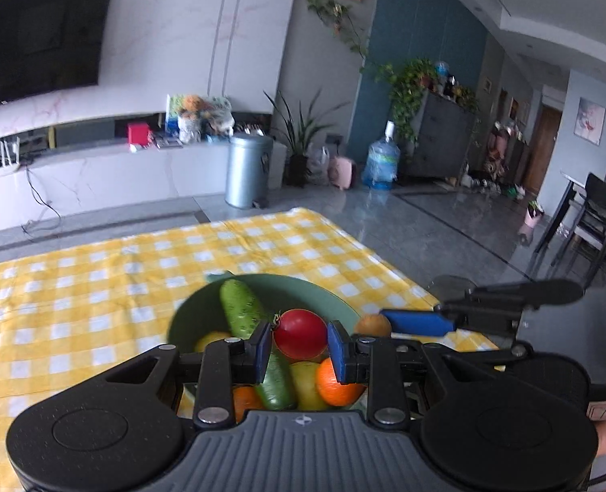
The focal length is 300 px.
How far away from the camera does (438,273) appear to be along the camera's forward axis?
4.643 ft

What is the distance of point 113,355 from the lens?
28.4cm

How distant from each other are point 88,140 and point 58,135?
8.27 inches

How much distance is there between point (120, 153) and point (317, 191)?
1366mm

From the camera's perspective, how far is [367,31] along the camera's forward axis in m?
2.000

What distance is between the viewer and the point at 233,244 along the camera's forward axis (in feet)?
1.778

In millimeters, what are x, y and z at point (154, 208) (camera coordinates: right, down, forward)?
(-823, -214, 1514)

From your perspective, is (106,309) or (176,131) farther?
(176,131)

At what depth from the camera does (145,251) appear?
0.473 meters

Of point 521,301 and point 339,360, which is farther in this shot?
point 521,301

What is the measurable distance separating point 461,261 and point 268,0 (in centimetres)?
208.9

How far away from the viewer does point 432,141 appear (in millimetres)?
2671

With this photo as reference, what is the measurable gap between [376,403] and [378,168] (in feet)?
8.331

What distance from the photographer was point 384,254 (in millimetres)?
1492

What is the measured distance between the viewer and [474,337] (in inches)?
16.27

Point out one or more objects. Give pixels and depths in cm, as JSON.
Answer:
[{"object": "red tomato", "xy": [301, 333], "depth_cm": 14.9}, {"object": "cucumber", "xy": [241, 309], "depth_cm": 27.0}, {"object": "green bowl", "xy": [334, 299], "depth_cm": 33.0}]

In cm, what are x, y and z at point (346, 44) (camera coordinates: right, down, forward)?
(34.4, -161.2, 199.6)

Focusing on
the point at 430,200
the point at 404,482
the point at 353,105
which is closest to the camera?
the point at 404,482
